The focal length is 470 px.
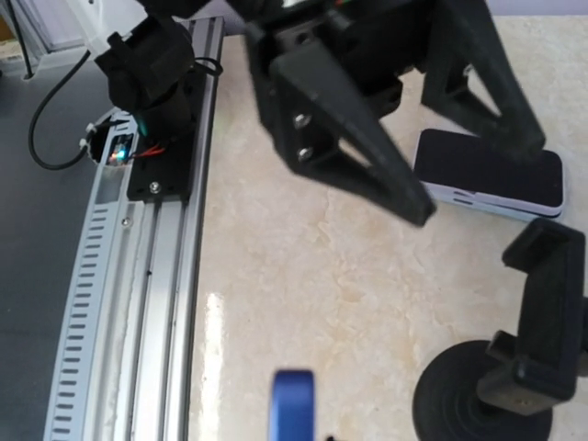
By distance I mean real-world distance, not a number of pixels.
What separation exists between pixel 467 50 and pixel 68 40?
0.663 metres

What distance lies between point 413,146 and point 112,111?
0.373m

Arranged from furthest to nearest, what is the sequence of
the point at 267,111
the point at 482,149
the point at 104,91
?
the point at 104,91, the point at 482,149, the point at 267,111

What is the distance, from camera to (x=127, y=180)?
0.506m

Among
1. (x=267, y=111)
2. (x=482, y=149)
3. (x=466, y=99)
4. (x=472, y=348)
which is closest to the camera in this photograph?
(x=267, y=111)

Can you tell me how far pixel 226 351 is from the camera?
39.6cm

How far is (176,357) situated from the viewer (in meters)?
0.397

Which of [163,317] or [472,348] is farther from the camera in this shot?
[163,317]

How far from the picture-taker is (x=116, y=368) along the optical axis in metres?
0.396

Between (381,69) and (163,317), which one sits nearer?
(381,69)

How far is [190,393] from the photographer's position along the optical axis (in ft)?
1.252

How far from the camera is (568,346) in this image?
142 millimetres

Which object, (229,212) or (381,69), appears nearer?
(381,69)

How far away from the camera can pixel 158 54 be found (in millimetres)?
406

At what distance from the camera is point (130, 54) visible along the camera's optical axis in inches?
15.34

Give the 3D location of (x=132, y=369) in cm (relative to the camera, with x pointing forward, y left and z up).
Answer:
(39.5, 13.9, -13.2)

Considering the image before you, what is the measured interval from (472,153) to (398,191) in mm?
315

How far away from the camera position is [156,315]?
41.9cm

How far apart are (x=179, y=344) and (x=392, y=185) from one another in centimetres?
29.9

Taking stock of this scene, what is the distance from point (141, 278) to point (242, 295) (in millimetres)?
102

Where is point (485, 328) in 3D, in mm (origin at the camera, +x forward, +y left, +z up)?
(377, -167, -92)

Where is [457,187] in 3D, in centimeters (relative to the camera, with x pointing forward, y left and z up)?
(42.2, -15.6, 3.1)

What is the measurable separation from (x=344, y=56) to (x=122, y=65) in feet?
0.908
